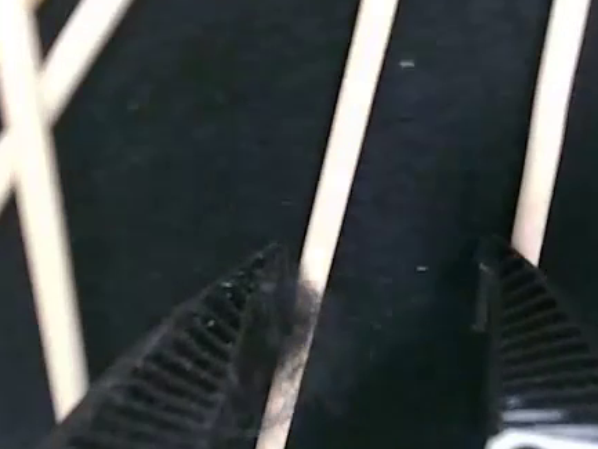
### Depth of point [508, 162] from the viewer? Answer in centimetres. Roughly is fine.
12 centimetres.

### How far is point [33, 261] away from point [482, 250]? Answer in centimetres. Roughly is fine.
8 centimetres.

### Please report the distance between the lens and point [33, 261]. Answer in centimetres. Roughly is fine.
12 centimetres.

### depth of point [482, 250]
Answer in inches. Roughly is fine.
5 inches.

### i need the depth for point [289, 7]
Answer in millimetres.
108 millimetres.

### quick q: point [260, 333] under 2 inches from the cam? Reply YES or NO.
NO.

